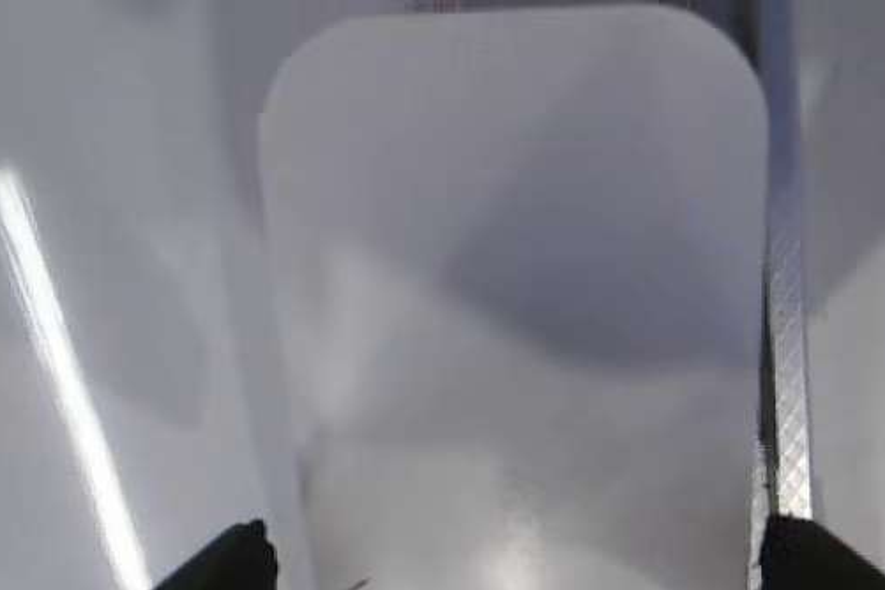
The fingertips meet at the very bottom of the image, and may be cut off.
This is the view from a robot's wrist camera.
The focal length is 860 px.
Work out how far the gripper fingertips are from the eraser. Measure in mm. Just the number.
22
